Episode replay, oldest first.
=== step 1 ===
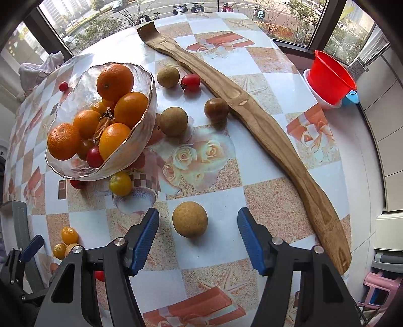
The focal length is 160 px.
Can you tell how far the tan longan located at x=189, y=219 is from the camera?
About 10.3 cm.
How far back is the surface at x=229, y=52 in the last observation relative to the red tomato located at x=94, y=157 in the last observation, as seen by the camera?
About 4.2 cm.
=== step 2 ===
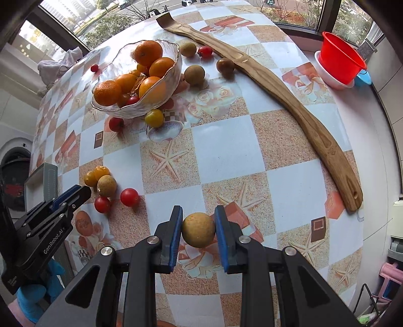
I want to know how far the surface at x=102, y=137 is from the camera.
About 19.5 cm.
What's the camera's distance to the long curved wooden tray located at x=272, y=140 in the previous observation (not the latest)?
About 12.1 cm.
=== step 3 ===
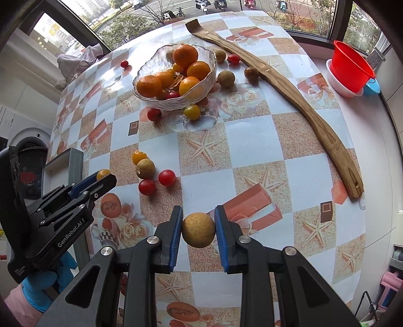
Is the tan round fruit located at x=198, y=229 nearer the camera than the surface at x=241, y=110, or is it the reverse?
The tan round fruit located at x=198, y=229.
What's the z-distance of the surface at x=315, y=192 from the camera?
About 14.6 cm.
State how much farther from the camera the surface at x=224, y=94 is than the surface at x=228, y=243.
About 13.0 cm.
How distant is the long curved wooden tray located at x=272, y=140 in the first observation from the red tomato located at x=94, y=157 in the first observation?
About 16.0 cm.
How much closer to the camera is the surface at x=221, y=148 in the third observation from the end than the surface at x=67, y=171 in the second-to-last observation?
7.3 cm.
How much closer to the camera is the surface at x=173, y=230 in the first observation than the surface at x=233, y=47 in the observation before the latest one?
3.6 cm.
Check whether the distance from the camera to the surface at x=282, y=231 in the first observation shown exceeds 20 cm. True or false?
False.
